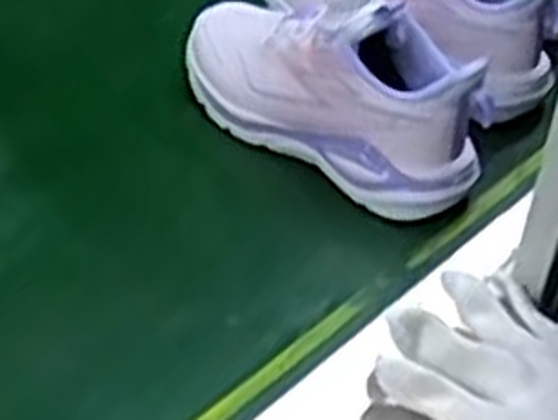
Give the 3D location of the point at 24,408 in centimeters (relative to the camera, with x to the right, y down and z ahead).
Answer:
(-12.2, 9.5, 58.5)

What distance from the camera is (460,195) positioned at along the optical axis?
2.423 feet

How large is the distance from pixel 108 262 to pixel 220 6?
23.4 centimetres

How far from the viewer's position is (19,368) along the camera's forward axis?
0.60 m

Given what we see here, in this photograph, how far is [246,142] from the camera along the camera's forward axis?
78.2 centimetres

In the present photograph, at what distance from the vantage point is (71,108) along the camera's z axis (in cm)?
79.6

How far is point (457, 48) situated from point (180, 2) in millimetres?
214

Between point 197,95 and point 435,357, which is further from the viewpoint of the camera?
point 197,95

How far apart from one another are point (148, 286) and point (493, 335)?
18.5cm

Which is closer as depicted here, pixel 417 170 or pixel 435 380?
pixel 435 380

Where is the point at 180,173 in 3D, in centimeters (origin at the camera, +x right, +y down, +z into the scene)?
(-6.0, -2.2, 75.2)

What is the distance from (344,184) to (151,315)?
0.551 feet

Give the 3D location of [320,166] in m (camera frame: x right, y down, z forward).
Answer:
(0.026, -0.027, 0.756)

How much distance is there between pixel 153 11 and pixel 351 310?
32.5 cm

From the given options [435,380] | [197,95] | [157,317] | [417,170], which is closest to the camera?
[435,380]

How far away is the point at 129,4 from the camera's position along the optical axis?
0.89 metres

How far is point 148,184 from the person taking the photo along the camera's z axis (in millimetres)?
732

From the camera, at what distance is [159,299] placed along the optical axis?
2.123 ft

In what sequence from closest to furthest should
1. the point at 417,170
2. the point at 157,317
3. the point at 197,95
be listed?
the point at 157,317 → the point at 417,170 → the point at 197,95

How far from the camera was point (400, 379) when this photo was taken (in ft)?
1.88

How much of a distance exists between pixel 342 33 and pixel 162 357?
21.8cm

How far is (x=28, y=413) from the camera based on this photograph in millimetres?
582

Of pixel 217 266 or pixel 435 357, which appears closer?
pixel 435 357
